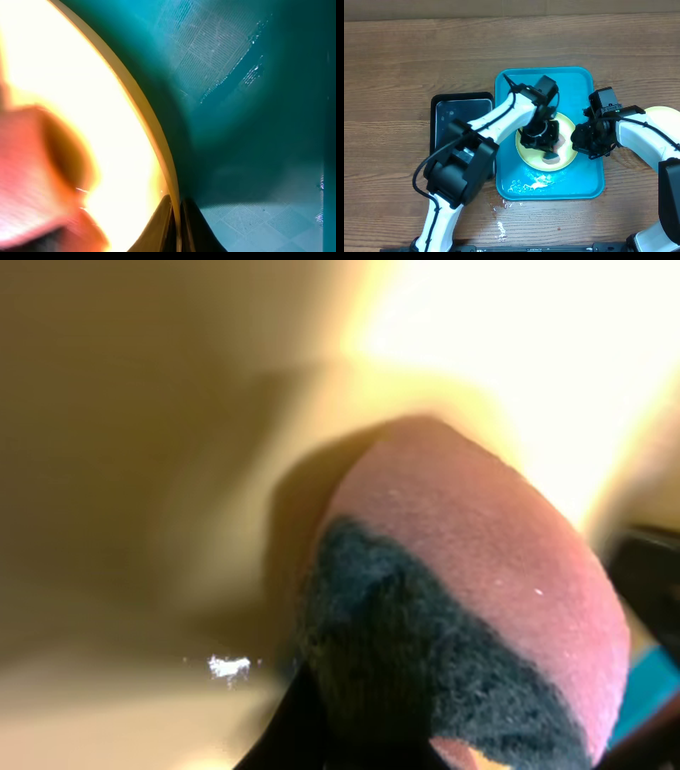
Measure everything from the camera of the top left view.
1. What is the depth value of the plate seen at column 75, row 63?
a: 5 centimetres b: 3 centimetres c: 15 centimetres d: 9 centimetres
d
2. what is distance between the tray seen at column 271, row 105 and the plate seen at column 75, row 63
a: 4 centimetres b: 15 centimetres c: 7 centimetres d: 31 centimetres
c
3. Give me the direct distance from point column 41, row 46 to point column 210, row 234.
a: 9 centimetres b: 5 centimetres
a
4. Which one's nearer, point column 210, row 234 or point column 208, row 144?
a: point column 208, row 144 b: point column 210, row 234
b
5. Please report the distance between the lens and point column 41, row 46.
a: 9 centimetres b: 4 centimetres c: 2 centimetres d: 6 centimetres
a
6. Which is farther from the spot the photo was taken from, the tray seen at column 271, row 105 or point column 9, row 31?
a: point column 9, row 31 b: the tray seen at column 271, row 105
a
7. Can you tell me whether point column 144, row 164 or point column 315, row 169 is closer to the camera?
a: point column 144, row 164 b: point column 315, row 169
b
